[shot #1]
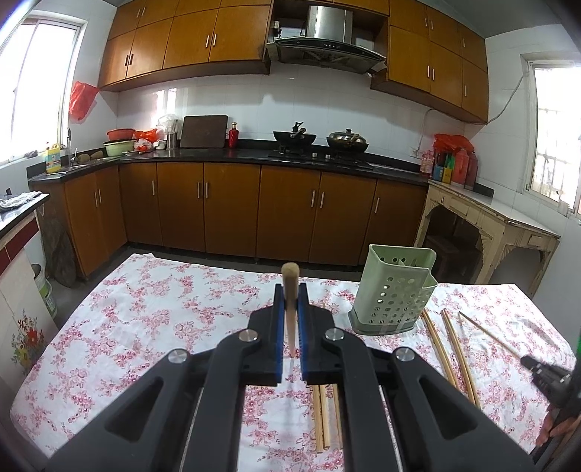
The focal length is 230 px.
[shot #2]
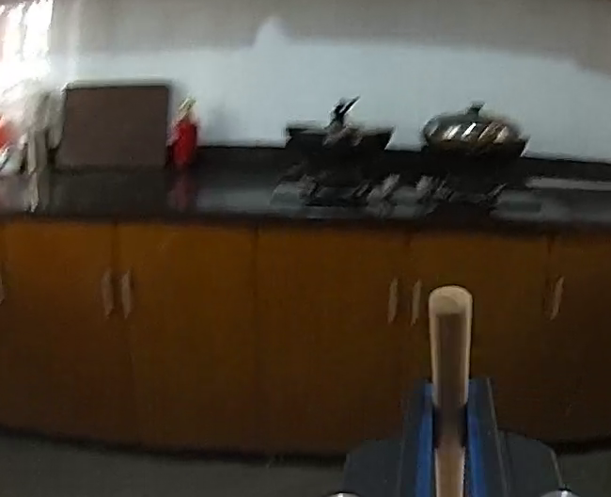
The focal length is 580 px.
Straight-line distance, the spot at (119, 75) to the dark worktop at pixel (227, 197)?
0.8 meters
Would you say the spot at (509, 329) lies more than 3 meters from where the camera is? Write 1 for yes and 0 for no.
0
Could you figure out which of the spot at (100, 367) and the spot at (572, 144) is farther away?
the spot at (572, 144)
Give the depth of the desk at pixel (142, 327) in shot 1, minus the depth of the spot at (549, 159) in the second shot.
-1.6 meters
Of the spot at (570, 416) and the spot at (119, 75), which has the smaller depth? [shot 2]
the spot at (570, 416)
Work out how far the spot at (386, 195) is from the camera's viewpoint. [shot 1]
1.4 meters
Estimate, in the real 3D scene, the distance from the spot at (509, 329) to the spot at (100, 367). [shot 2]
1.2 meters
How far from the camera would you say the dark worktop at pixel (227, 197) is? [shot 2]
1.6 meters
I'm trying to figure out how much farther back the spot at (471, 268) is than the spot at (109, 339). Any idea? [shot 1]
0.9 meters
